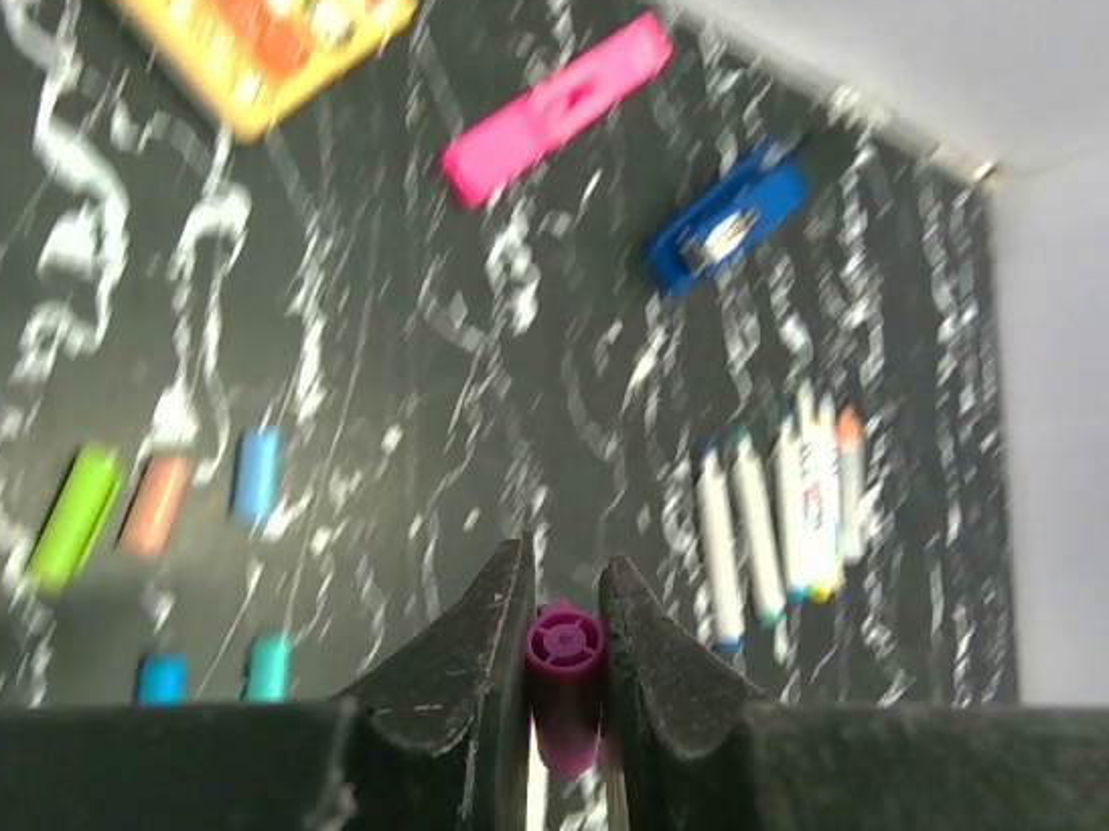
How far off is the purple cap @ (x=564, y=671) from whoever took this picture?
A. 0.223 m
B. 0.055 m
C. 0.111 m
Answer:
C
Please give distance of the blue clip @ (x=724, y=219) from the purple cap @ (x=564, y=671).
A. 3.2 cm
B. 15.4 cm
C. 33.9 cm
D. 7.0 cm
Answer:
C
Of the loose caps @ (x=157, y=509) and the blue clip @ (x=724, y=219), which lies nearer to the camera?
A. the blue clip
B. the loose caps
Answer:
B
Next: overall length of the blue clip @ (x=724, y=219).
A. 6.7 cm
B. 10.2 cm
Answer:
B
